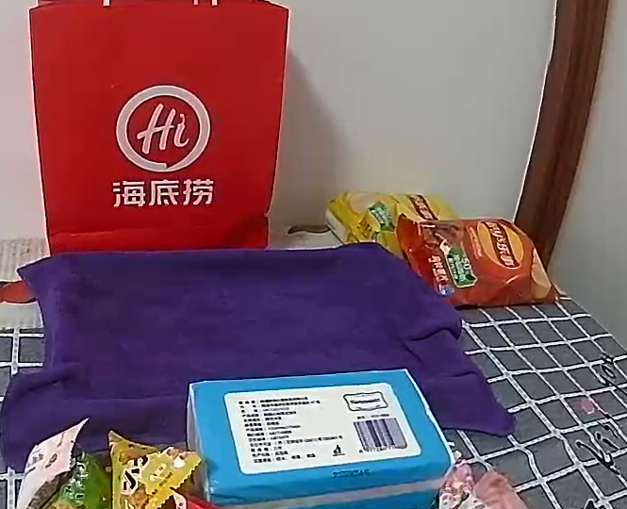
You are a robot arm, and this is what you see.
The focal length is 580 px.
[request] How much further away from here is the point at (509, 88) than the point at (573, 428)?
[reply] 0.321 metres
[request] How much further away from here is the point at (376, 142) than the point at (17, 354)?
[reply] 0.320 metres
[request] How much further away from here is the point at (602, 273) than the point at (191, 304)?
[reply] 0.272 metres
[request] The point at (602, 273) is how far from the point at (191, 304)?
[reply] 0.610 metres
